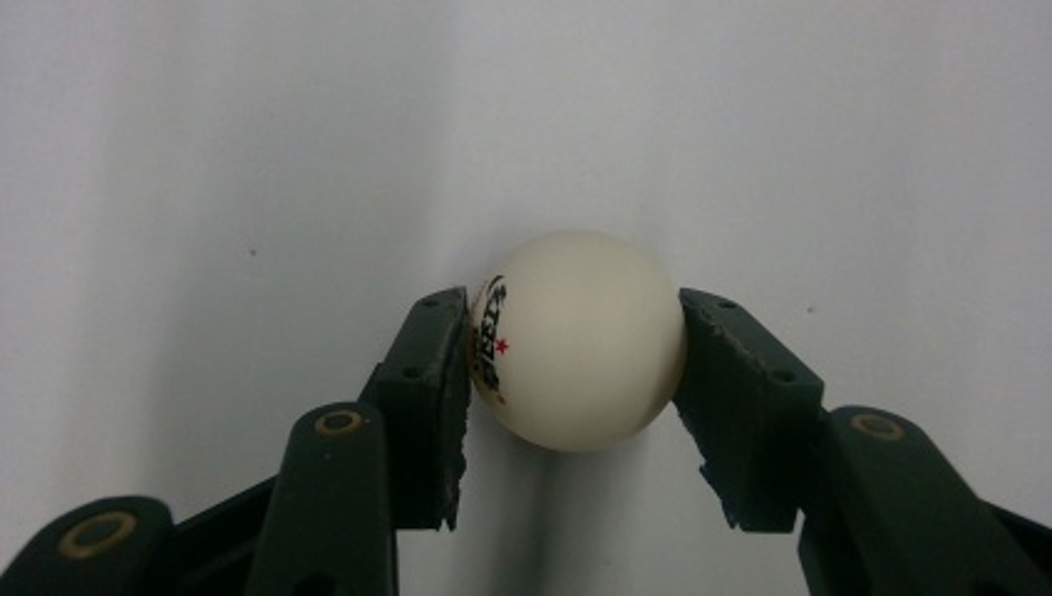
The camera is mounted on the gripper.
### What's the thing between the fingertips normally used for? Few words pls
Playing table tennis

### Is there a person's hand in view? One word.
No

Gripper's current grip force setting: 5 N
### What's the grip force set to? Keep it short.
5 N

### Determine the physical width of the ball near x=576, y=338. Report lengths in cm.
roughly 3.3cm

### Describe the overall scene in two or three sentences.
A dark two-fingered gripper is holding a small white ball between its fingertips. The ball has black lettering and a red star on its left side. The background is a plain pale surface with soft shadows and a couple of tiny specks.

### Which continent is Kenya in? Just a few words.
Africa

